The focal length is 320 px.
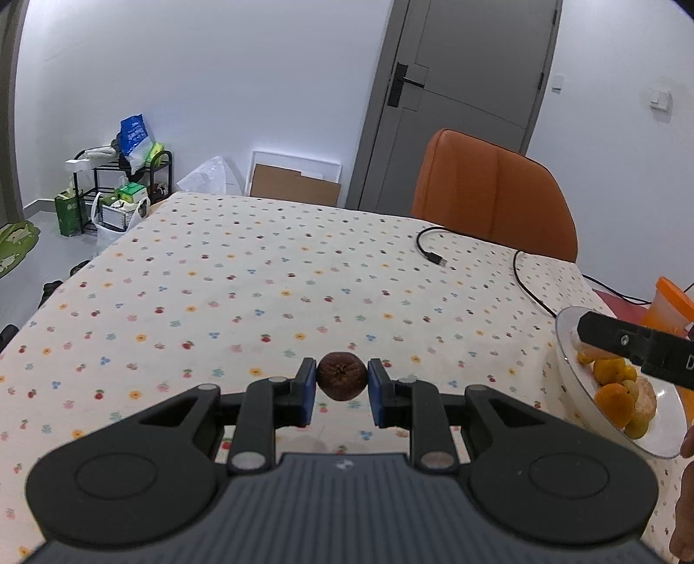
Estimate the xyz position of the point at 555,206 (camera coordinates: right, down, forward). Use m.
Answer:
(0.478, -0.188, 0.598)

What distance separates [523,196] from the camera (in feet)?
1.977

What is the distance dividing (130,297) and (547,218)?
756 mm

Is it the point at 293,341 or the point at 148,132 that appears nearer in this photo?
the point at 293,341

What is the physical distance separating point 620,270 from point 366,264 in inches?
40.56

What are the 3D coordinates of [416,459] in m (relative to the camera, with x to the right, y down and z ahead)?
(0.015, 0.036, 0.061)

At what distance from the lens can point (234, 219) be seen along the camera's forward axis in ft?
1.203

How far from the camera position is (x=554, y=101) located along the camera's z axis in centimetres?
114.9

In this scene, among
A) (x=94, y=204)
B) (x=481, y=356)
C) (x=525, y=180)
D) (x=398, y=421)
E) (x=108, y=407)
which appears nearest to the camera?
(x=398, y=421)

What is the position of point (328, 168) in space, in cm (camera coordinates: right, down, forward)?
(-7.8, -59.8, 151.4)

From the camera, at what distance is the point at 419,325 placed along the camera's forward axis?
0.882 feet

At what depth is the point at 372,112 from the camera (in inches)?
53.57

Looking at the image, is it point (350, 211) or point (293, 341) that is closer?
point (293, 341)

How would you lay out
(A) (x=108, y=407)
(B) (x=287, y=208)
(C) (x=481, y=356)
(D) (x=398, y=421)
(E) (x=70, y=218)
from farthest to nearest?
1. (E) (x=70, y=218)
2. (B) (x=287, y=208)
3. (C) (x=481, y=356)
4. (A) (x=108, y=407)
5. (D) (x=398, y=421)

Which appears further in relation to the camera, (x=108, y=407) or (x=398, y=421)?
(x=108, y=407)

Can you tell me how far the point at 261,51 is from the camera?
118.9 cm

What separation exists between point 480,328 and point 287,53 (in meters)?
1.524

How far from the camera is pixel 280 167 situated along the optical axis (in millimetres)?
1501

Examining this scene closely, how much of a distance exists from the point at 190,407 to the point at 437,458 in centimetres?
7.1

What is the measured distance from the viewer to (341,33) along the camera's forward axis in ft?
3.770

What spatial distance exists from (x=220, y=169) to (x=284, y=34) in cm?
73.3

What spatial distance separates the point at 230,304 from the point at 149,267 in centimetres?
9.6

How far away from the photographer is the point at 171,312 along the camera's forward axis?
0.724 feet
